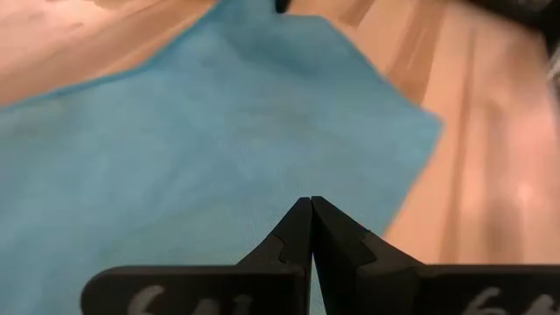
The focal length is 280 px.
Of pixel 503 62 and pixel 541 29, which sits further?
pixel 541 29

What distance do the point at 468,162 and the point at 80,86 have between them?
0.961 ft

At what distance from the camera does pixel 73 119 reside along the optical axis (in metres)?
0.173

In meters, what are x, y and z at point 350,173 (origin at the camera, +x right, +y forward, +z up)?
(0.046, 0.193, -0.009)

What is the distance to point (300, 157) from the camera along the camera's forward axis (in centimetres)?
19.2

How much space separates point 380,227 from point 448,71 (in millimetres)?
223

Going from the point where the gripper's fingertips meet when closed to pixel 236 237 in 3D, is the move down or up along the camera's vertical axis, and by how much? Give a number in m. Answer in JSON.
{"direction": "down", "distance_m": 0.022}

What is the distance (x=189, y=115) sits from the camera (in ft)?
0.632

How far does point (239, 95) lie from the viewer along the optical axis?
8.41 inches

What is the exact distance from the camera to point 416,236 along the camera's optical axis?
0.177m

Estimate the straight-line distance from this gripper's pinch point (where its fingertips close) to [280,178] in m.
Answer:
0.070

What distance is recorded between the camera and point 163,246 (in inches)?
5.54

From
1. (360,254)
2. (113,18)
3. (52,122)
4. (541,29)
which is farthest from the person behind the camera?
(541,29)

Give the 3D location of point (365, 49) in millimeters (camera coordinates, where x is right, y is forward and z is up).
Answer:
(86, 293, 115)

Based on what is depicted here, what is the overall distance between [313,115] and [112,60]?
0.156 meters

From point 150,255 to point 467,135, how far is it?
0.857 feet

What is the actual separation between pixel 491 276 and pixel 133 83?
0.221 meters

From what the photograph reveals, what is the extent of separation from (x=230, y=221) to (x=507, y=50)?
0.426m

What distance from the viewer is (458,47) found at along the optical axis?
34.2cm

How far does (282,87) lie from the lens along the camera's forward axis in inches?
8.98

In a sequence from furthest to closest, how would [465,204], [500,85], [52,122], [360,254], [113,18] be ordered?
[500,85] > [113,18] > [465,204] > [52,122] > [360,254]

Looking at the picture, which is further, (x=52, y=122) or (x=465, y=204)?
(x=465, y=204)

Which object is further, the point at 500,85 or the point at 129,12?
the point at 500,85

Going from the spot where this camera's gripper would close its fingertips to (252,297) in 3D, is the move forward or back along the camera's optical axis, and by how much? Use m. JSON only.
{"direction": "back", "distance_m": 0.074}

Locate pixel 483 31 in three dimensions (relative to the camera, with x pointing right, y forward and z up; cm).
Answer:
(27.8, 38.8, 17.9)

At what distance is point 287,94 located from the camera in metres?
0.225

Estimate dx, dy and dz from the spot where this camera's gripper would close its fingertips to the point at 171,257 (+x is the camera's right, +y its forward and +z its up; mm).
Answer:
(-65, 29, -29)
